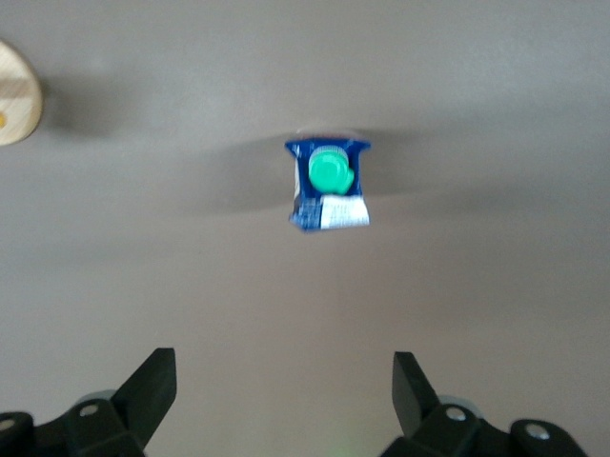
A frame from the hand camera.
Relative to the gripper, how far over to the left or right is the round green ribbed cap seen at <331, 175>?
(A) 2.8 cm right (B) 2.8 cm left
A
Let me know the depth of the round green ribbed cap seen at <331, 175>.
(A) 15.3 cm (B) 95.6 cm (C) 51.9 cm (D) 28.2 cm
D
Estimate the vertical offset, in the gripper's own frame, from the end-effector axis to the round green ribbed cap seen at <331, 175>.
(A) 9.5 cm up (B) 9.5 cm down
A
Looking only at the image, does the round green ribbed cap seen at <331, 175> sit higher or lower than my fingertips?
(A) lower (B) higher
B
